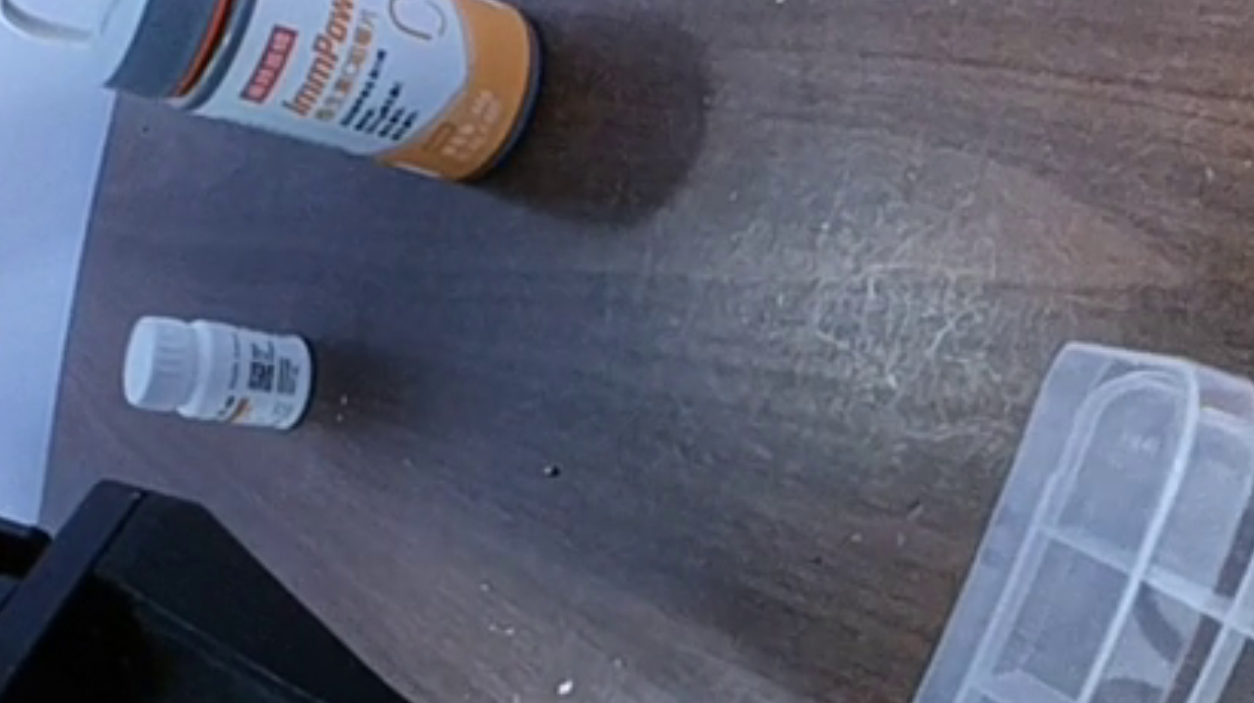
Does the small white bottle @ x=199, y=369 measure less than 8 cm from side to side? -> yes
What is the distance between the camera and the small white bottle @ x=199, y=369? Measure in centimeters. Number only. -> 32.2
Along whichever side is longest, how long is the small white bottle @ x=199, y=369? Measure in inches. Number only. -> 2.5
